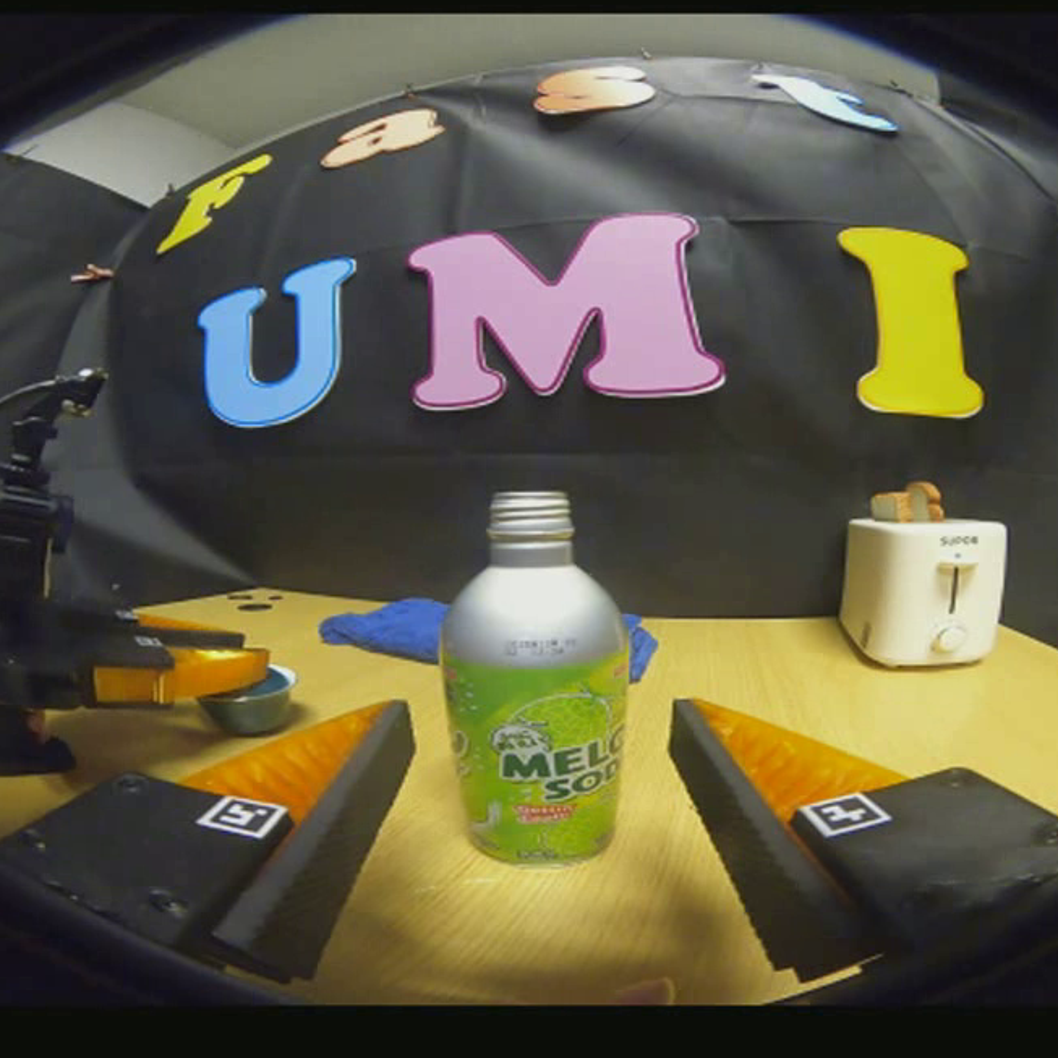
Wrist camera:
[INFO] range to the bottle (inches): 6
[INFO] the white toaster range from camera (inches): 14
